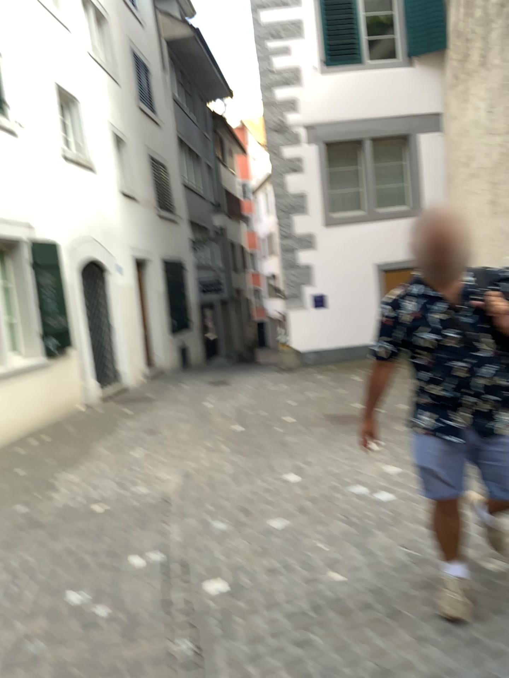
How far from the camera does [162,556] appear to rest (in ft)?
11.0

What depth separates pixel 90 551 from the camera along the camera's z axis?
11.6ft

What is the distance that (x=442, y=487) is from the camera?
2.26 m

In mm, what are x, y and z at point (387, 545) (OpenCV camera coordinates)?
(709, 1137, 2994)

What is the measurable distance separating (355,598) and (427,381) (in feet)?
3.45

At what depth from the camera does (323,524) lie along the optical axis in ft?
11.1

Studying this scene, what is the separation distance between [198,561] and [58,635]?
85 cm

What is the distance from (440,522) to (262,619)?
3.68ft

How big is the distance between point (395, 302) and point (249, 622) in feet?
5.09

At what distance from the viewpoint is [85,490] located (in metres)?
4.83

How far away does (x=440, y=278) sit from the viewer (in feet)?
7.53

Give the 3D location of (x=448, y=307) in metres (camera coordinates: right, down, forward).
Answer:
(0.78, -0.10, 2.26)

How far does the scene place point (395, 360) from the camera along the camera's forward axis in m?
2.41

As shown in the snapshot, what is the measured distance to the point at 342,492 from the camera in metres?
3.85

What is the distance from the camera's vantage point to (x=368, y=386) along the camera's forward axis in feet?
8.25

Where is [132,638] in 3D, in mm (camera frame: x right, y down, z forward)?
(-536, 1362, 2504)
